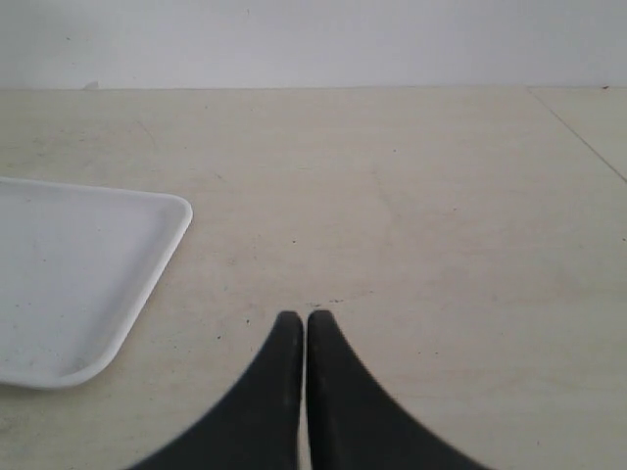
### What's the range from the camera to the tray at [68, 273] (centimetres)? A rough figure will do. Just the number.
36

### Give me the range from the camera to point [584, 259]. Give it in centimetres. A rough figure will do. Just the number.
39

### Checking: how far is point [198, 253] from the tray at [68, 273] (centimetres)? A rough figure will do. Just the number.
10

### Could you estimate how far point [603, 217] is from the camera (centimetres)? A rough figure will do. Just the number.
43

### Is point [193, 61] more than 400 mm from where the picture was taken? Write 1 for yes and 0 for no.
1

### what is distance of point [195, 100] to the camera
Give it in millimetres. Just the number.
624

